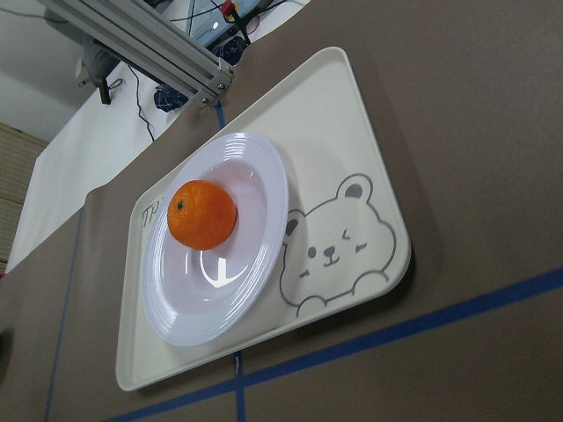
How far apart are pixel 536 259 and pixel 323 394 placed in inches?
6.76

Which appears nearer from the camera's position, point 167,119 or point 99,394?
point 99,394

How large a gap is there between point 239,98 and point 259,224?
196 millimetres

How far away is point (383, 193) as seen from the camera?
1.062 feet

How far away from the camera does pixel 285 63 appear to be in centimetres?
47.9

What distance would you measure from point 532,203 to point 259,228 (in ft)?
0.783

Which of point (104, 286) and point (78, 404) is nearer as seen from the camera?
point (78, 404)

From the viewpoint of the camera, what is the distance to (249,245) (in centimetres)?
40.9

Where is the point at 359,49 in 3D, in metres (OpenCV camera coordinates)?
(0.076, -0.158, 0.401)

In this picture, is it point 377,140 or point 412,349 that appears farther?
point 377,140

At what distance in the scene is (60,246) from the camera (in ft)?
2.558

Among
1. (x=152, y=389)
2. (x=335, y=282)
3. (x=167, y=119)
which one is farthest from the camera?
(x=167, y=119)

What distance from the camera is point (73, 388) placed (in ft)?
1.829

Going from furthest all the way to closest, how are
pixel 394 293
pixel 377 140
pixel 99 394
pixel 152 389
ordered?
1. pixel 99 394
2. pixel 152 389
3. pixel 377 140
4. pixel 394 293

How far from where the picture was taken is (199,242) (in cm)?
42.1

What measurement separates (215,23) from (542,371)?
824 mm

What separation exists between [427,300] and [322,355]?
0.093 meters

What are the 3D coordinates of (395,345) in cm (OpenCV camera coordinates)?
(7.7, 9.3, 27.7)

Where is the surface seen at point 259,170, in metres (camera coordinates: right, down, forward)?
(-0.022, -0.038, 0.399)

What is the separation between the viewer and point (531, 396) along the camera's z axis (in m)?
0.217

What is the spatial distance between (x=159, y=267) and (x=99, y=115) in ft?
3.201

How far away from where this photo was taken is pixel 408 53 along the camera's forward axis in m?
0.357

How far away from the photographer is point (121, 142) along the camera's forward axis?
1.050m
